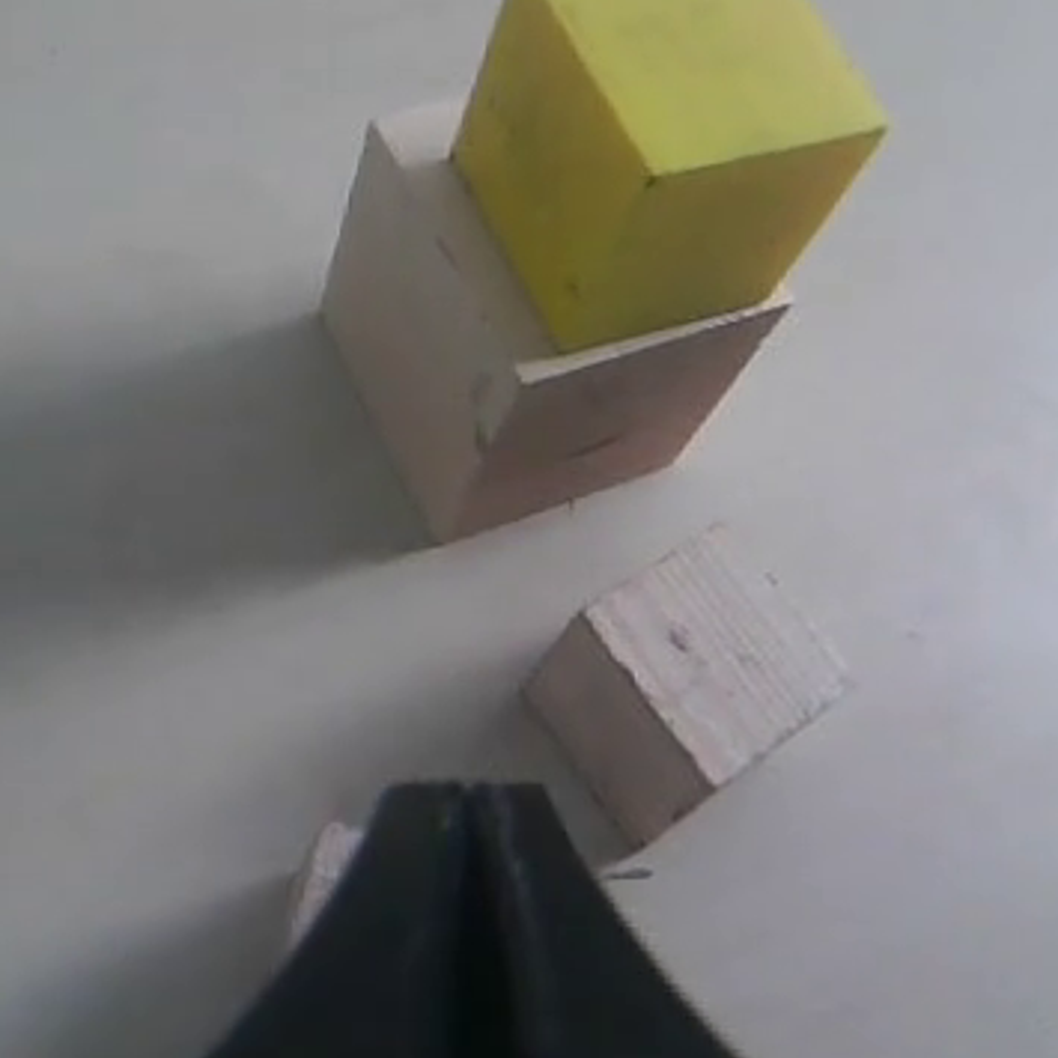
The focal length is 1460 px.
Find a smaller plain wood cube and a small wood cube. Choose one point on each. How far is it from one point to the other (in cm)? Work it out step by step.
Smaller plain wood cube: at (692, 666), depth ≈ 33.7 cm
Small wood cube: at (502, 427), depth ≈ 34.2 cm
Gap across the image ≈ 7.0 cm
Depth gap = 34.2 - 33.7 = 0.5 cm
Straight-line distance = √(gap across the image² + depth gap²) = √(7.0² + 0.5²) = 7.0 cm
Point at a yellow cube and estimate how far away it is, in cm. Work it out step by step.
Pixel: (672, 123)
Opposite edges: (488, 216), (824, 24)
Size in the image = √((824 - 488)² + (216 - 24)²) = 387 px
Physical size ≈ 8.3 cm
Distance from the camera = focal length × physical size / size in the image = 1460 × 8.3 / 387 = 31.3 cm
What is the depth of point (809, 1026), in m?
0.35
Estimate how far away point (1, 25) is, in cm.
43.9
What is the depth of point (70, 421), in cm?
38.2
